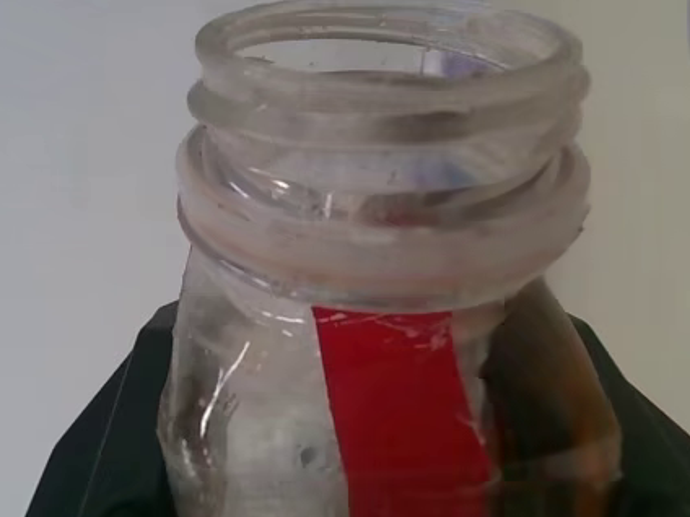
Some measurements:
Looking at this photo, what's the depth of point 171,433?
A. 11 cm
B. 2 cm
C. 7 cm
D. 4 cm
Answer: C
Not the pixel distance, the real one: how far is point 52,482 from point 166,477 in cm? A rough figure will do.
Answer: 1 cm
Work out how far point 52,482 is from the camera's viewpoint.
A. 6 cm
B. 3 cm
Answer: A
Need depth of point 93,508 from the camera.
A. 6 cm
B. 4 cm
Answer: A
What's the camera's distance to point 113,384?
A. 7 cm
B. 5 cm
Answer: A
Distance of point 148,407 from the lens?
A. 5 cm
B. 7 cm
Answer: B
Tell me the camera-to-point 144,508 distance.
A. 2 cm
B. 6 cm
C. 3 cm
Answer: B
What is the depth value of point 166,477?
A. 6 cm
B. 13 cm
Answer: A
